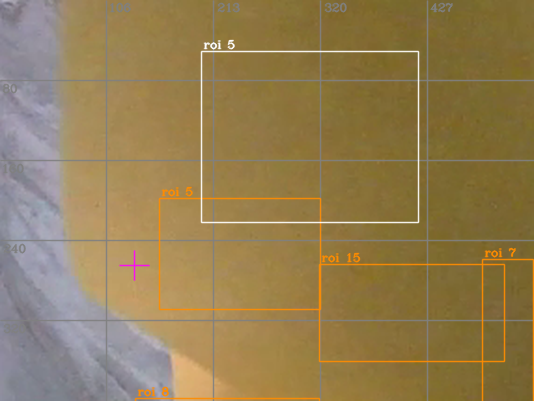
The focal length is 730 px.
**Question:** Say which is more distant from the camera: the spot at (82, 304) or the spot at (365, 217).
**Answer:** spot at (82, 304)

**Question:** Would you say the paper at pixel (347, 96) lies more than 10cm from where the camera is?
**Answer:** no

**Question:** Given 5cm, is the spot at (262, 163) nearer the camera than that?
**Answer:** no

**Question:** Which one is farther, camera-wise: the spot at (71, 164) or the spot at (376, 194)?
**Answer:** spot at (71, 164)

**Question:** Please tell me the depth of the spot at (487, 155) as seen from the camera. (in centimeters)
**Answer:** 6

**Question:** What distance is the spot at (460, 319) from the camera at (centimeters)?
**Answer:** 6

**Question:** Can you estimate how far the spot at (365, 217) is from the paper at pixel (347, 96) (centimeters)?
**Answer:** 1

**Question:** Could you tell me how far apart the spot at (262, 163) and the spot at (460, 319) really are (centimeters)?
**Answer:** 2

